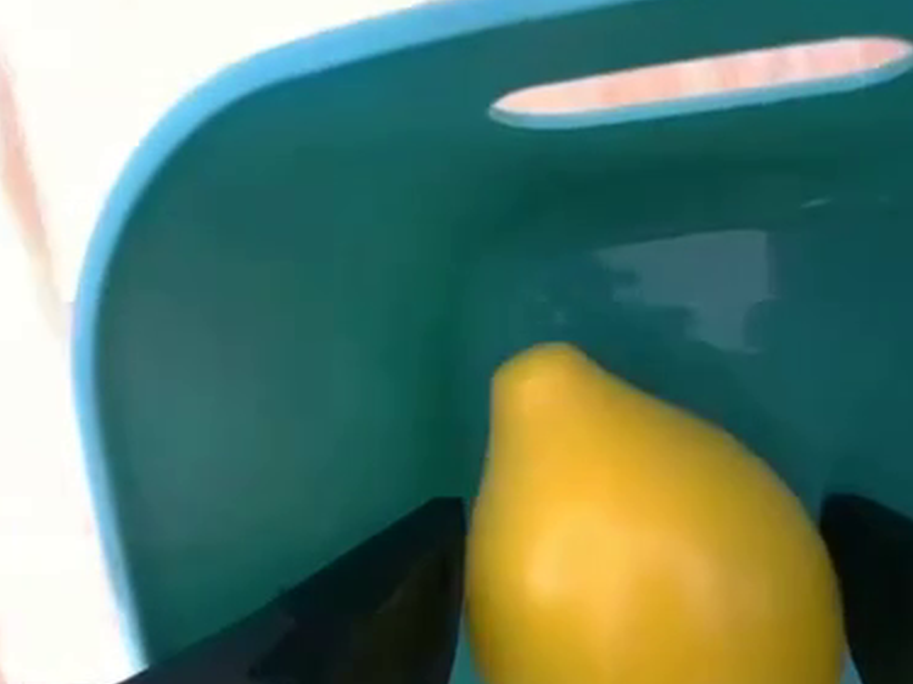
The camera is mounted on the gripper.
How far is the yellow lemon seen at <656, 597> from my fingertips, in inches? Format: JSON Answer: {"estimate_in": 1.1}
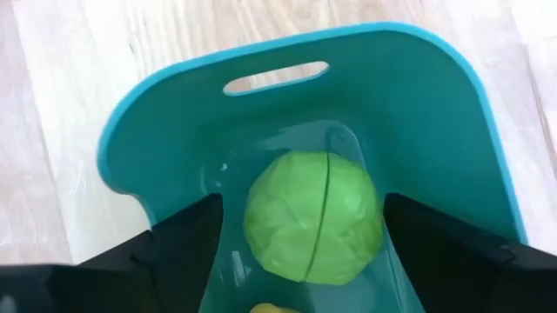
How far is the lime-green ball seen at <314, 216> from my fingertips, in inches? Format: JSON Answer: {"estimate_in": 0.9}
